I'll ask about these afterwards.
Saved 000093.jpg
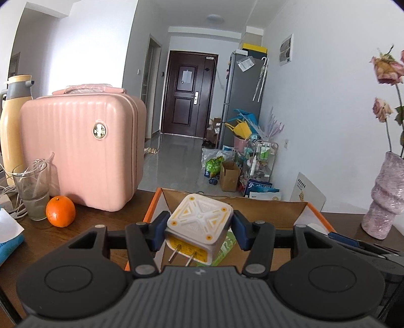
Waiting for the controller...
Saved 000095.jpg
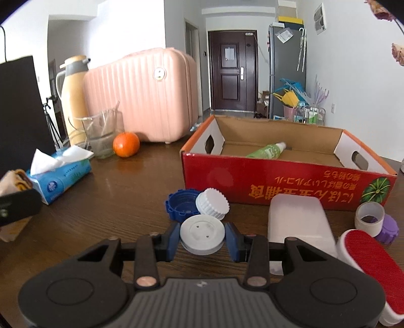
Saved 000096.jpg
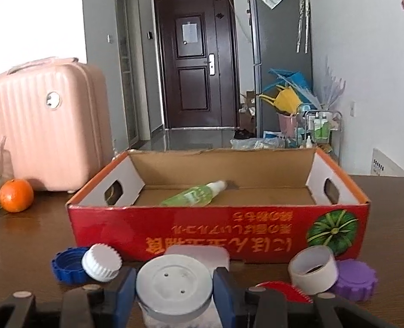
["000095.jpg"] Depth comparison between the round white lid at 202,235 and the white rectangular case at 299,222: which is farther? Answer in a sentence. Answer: The white rectangular case is farther.
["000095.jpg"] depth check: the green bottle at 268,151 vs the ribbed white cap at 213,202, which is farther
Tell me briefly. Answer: The green bottle, I'd say.
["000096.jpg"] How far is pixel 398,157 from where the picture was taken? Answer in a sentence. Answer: It's 113.9 centimetres away.
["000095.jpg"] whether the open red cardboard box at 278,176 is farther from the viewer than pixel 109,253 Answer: Yes.
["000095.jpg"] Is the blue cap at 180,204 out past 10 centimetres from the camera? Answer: Yes.
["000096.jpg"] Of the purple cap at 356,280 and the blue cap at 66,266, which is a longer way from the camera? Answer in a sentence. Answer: The blue cap is more distant.
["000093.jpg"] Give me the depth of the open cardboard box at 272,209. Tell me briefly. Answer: About 37.7 centimetres from the camera.
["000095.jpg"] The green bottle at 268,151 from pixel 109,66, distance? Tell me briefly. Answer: Best guess: 42.2 centimetres.
